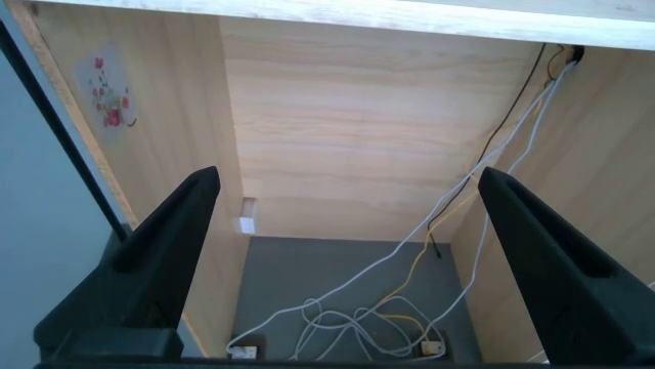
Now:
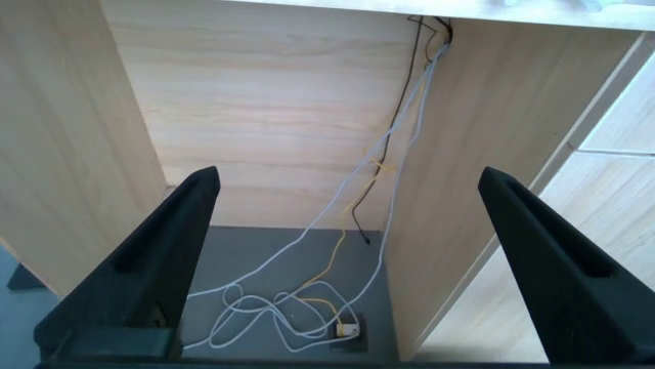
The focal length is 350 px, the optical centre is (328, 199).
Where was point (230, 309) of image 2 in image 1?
[312, 325]
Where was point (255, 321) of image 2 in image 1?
[339, 338]
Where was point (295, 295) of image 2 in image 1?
[375, 311]
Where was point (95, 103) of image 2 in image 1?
[213, 120]
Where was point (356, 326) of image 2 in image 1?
[441, 344]
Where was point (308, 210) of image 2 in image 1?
[380, 223]
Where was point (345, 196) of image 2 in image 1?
[422, 209]
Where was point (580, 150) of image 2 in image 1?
out of view
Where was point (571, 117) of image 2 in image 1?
out of view
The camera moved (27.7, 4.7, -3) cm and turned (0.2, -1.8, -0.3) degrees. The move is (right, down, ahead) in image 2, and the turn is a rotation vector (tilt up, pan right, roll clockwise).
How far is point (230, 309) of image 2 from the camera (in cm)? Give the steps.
Same point in image 1: (312, 325)
Lens distortion: small
Without the rotation = (312, 325) rotated by (-0.2, 1.8, 0.3) degrees = (322, 326)
Disparity in x = 322 - 230 = 92 px
Pixels from centre = 322 - 328 = -6 px
Depth = (focal length · move right - pixels from centre · move ahead) / disparity = (350 · 27.7 - (-6) · (-3)) / 92 = (9695 - 18) / 92 = 9677 / 92 = 105.2 cm
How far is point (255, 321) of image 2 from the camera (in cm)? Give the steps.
Same point in image 1: (339, 338)
Lens distortion: small
Without the rotation = (339, 338) rotated by (-0.2, 1.8, 0.3) degrees = (349, 340)
Disparity in x = 349 - 255 = 94 px
Pixels from centre = 349 - 328 = 21 px
Depth = (focal length · move right - pixels from centre · move ahead) / disparity = (350 · 27.7 - 21 · (-3)) / 94 = (9695 - (-63)) / 94 = 9758 / 94 = 103.8 cm
